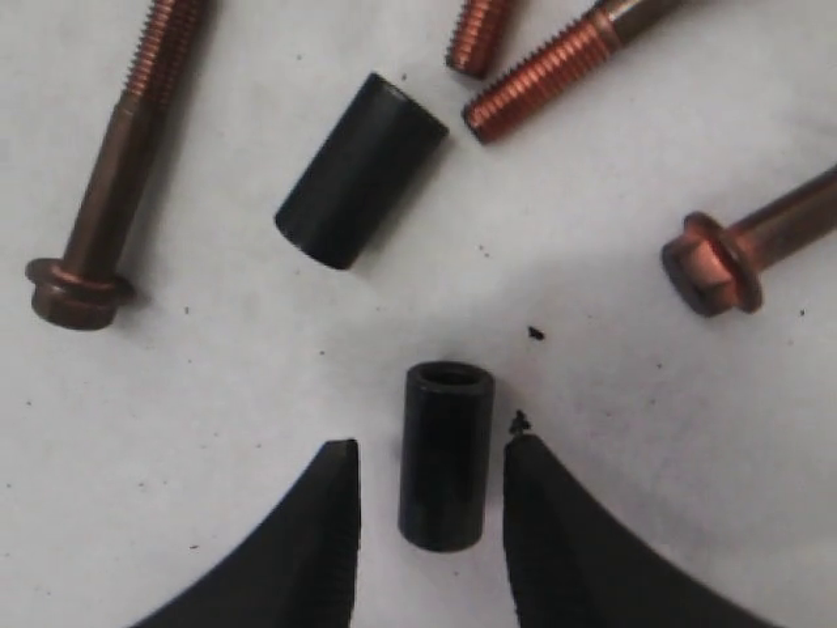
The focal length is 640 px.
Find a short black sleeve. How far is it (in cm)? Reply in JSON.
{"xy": [445, 471], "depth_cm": 12.5}
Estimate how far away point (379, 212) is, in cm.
12.1
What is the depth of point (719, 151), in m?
0.126
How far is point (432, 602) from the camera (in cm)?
15.0
